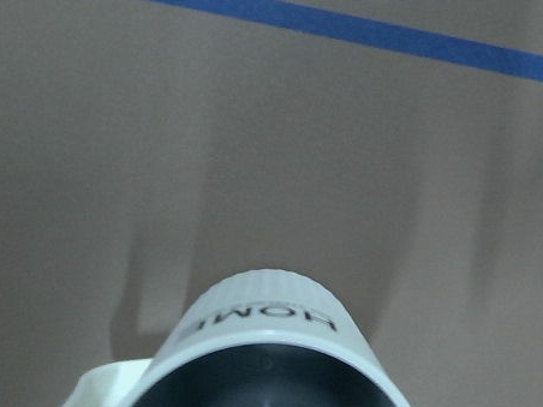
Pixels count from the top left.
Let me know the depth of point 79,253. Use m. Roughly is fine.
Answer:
I'd estimate 0.23 meters.
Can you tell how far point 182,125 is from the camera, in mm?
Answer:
Roughly 224 millimeters.
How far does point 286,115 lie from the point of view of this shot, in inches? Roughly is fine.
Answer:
Maybe 9 inches.
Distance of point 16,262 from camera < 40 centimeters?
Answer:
yes
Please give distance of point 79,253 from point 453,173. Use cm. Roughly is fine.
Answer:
The distance is about 15 centimeters.
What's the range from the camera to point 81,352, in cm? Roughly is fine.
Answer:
I'd say 23 centimeters.
